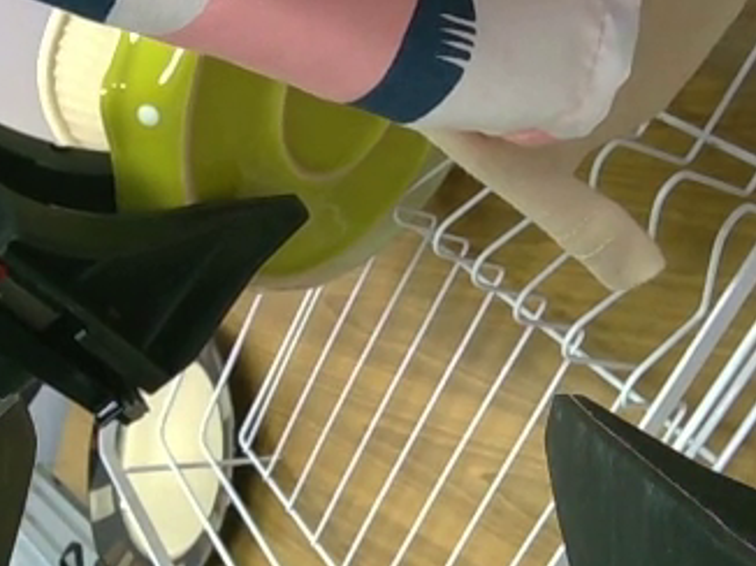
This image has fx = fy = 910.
### Would swinging the camera left bring the green plate @ (200, 128) closer to the middle of the image?
yes

### The green plate @ (200, 128) would fall on which page of a book spread, left or right, if the image is printed as-is?
left

